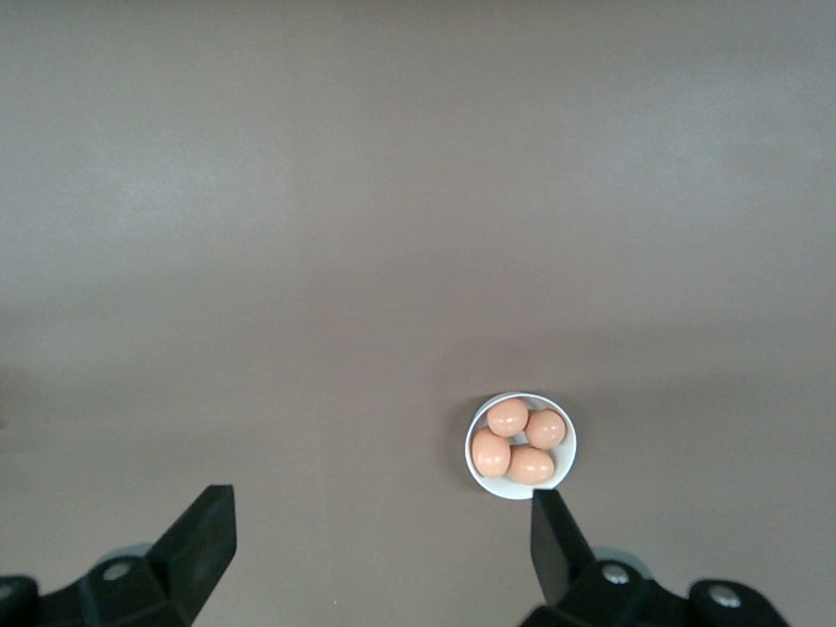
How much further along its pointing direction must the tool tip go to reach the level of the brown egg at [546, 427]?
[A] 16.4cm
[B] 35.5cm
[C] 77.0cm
B
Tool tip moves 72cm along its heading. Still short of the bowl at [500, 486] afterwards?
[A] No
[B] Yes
A
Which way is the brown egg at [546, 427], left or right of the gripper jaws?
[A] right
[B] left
A
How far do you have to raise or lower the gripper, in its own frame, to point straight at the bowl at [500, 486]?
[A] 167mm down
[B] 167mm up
A
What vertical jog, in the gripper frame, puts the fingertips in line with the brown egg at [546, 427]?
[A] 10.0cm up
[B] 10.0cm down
B
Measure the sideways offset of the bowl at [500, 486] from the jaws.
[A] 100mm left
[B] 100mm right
B
